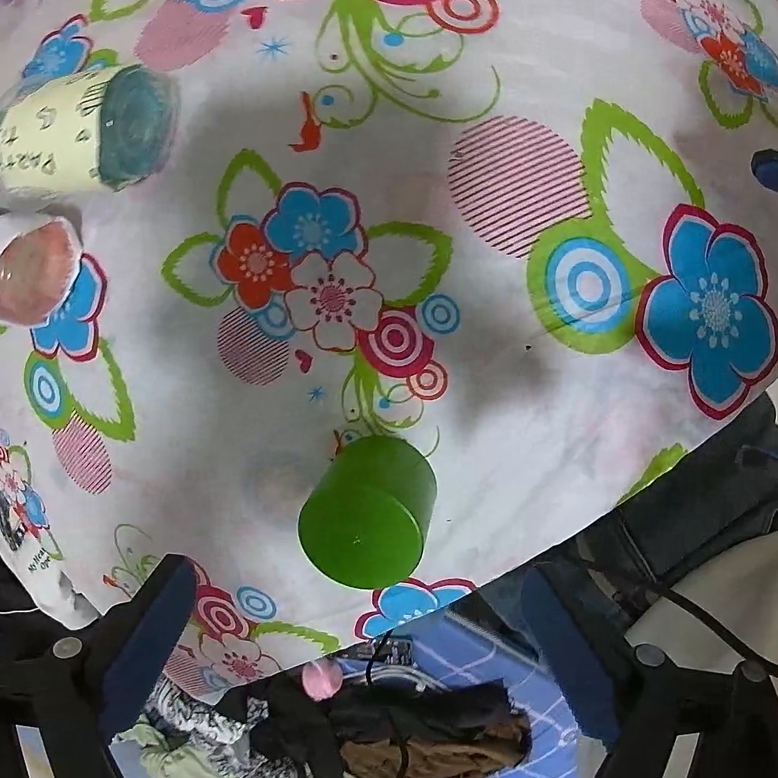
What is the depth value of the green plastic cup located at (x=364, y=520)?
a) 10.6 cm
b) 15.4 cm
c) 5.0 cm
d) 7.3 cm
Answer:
b
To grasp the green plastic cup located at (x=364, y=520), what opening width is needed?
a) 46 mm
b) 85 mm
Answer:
a
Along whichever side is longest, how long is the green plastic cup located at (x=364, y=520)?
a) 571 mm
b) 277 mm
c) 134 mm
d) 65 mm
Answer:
d
